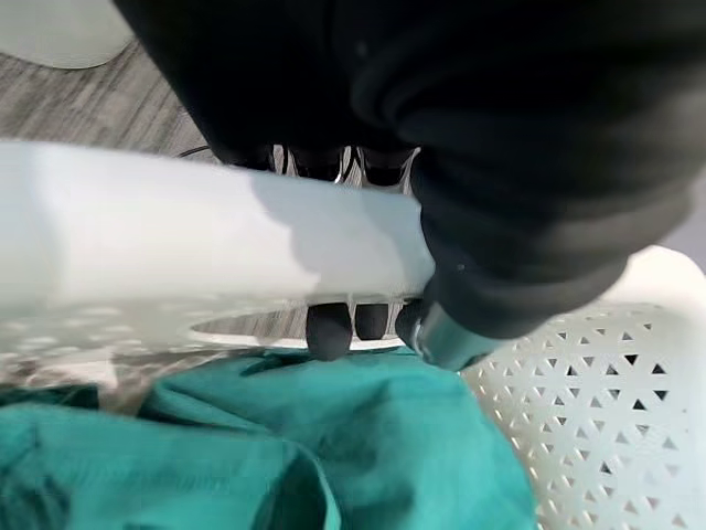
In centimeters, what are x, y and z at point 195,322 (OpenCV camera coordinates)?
(-4.9, 1.1, 10.3)

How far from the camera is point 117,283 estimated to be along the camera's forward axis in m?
0.062

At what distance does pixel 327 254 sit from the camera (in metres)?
0.075

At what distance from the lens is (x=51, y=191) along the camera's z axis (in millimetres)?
53

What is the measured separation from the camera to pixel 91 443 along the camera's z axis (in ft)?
0.404

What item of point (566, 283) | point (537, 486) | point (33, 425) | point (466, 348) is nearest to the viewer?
point (566, 283)

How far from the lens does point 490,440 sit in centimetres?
19.7

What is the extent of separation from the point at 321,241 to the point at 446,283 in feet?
0.093

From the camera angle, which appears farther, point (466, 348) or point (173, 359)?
point (173, 359)

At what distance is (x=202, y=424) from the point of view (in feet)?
0.459

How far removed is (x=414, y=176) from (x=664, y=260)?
11.9cm

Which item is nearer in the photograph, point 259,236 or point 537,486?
point 259,236

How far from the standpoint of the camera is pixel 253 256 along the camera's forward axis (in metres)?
0.069

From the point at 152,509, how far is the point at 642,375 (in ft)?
0.670

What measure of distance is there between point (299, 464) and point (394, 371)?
65 mm

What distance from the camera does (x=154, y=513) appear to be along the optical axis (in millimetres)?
112

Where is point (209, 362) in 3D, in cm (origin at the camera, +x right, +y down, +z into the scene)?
(-6.6, 3.4, 15.2)

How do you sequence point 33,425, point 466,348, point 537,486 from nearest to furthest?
1. point 466,348
2. point 33,425
3. point 537,486

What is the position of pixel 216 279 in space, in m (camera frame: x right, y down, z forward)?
(-0.029, -0.001, 0.069)

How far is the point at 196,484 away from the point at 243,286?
0.324 ft

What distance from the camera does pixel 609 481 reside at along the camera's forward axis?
169mm

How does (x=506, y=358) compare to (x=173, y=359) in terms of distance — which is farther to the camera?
(x=506, y=358)

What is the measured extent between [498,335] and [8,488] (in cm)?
16.8
